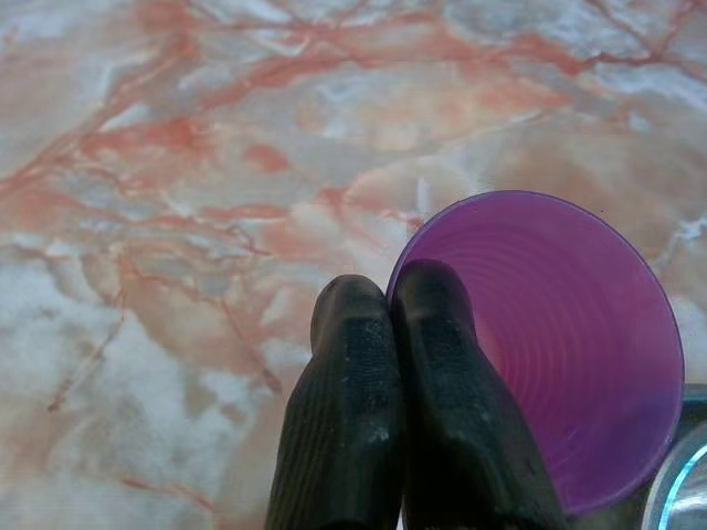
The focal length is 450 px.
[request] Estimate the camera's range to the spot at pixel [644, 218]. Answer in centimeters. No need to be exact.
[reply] Its depth is about 27 centimeters.
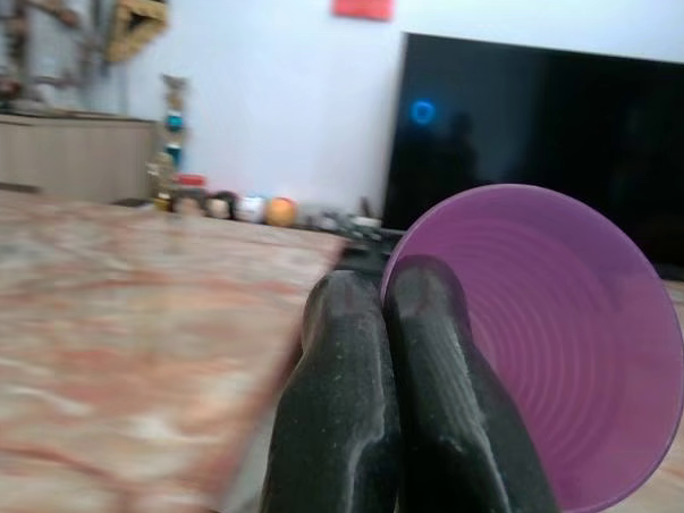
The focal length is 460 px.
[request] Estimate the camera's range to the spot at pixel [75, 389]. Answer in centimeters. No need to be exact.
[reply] Its depth is about 37 centimeters.
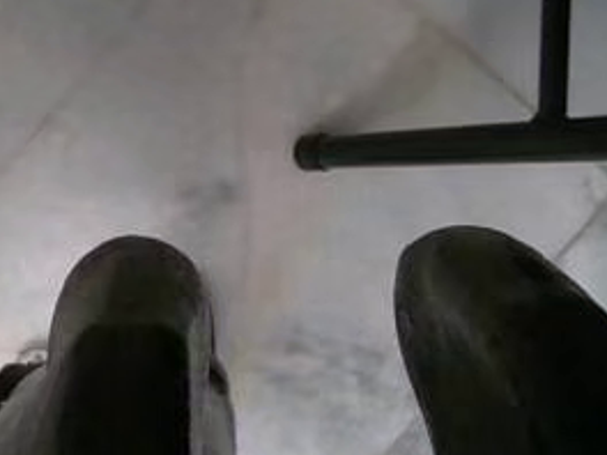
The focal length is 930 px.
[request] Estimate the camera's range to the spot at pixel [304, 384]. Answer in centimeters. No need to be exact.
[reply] Its depth is about 63 centimeters.
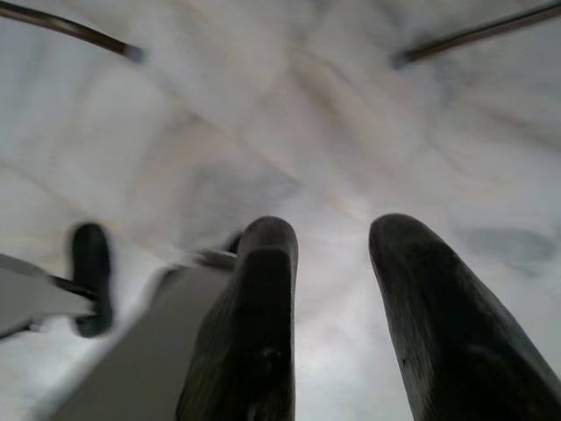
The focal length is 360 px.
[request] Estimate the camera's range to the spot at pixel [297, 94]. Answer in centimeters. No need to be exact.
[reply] Its depth is about 63 centimeters.
